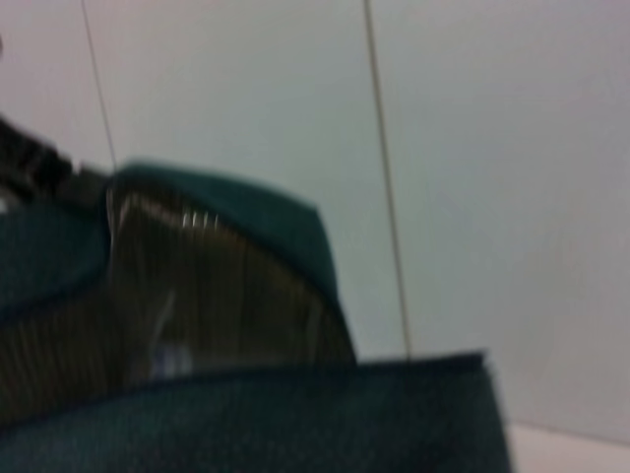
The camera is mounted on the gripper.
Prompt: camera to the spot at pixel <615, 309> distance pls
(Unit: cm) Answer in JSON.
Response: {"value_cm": 35.2}

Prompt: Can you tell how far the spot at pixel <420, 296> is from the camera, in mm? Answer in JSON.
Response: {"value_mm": 426}

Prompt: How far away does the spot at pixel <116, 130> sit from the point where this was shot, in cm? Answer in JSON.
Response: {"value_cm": 61.1}

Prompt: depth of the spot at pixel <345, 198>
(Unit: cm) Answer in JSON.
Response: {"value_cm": 44.7}

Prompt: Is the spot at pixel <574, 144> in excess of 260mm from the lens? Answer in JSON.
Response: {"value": true}

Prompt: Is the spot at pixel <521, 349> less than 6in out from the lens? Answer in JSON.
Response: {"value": false}

